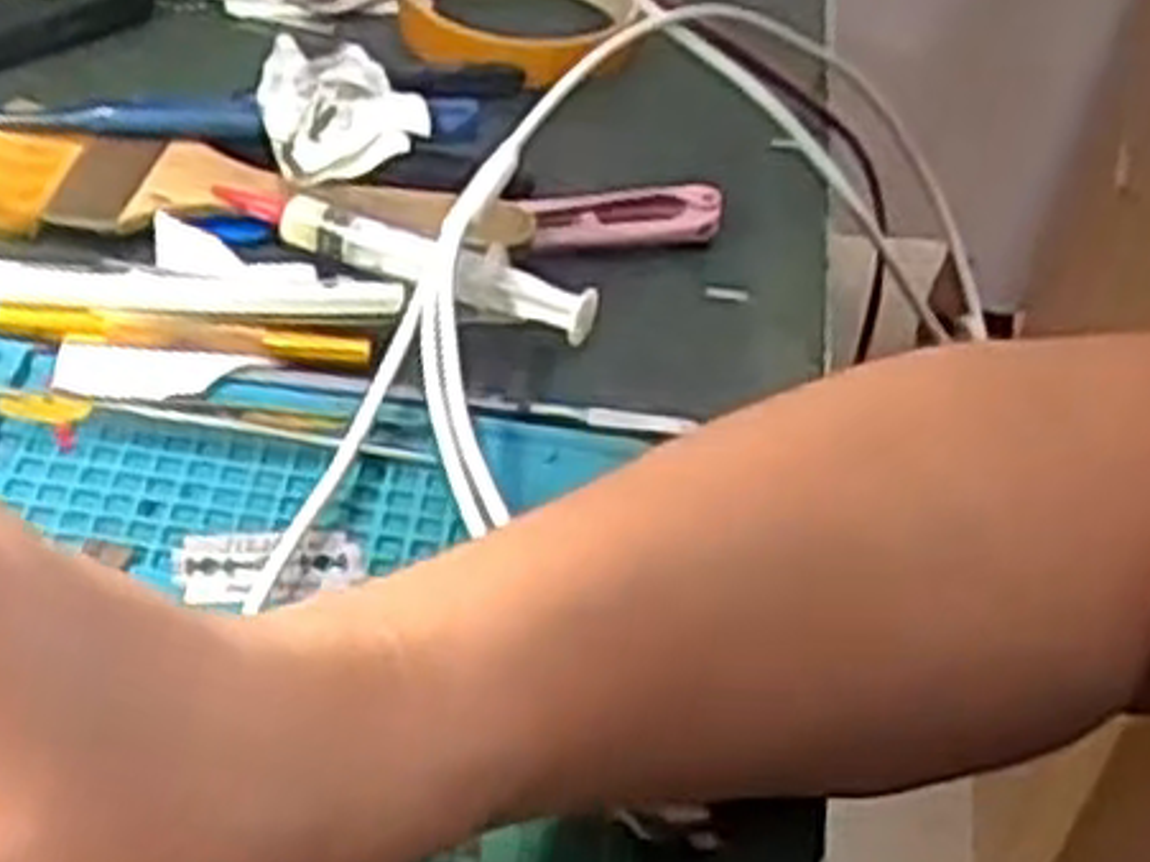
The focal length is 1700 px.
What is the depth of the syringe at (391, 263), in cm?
45.7
